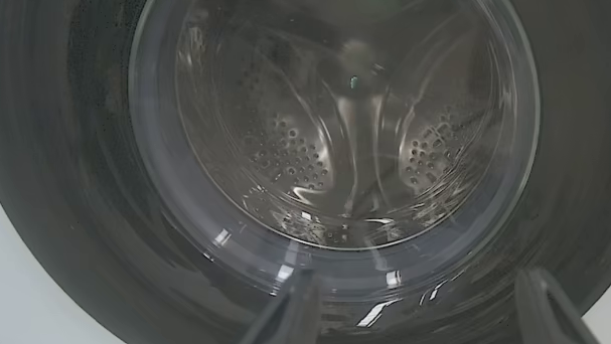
* **depth separation the point at x=521, y=169 to the steel drum near x=347, y=144:** 6.3 cm
* **camera distance the point at x=26, y=309 minus the point at x=421, y=48:** 9.7 cm
* **the point at x=388, y=276 distance from viewpoint:** 44.8 cm
